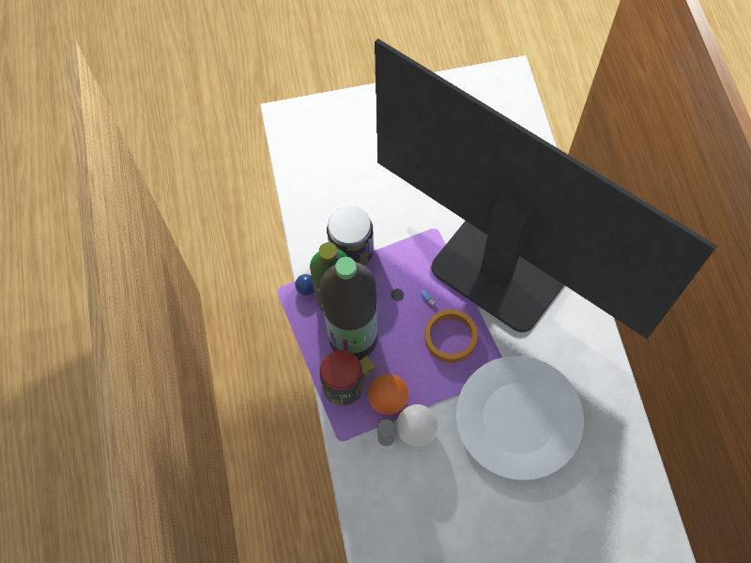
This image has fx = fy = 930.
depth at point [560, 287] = 168 centimetres
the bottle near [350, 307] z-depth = 142 centimetres
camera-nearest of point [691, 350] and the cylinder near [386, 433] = the cylinder near [386, 433]
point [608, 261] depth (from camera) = 142 centimetres
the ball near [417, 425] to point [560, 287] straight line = 38 centimetres
